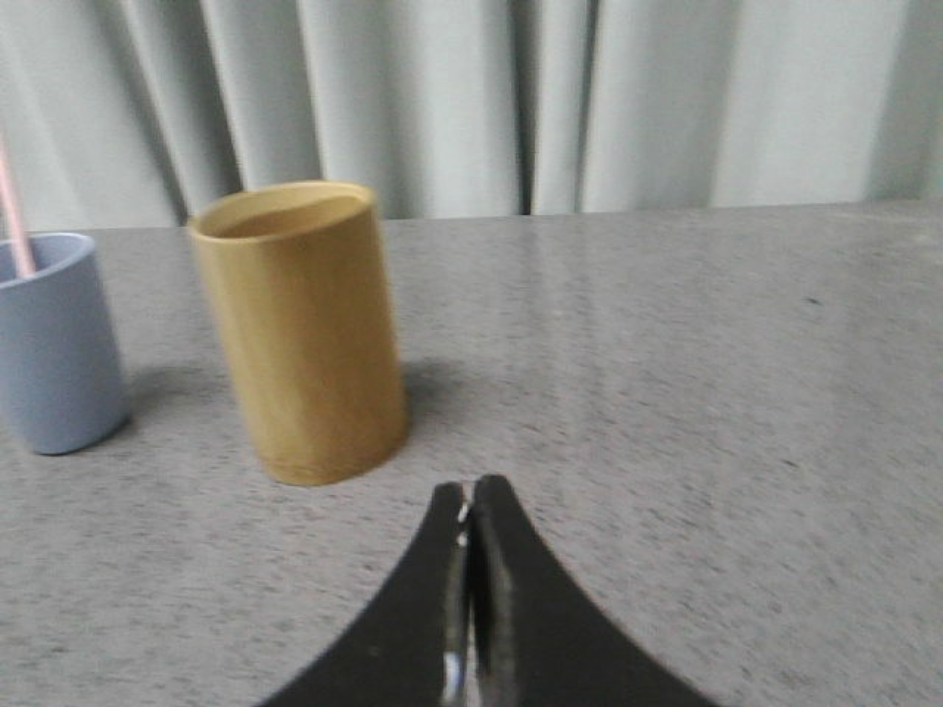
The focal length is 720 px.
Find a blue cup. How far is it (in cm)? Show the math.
Pixel: (64, 401)
Opposite edges: (31, 239), (72, 450)
Apparent size = √((72 - 31)² + (450 - 239)²) = 215 px
Real size ≈ 11.8 cm
Depth = focal length × real size / apparent size = 720 × 11.8 / 215 = 39.5 cm
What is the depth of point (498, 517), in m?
0.097
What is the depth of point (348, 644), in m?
0.071
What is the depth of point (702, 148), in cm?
65.0
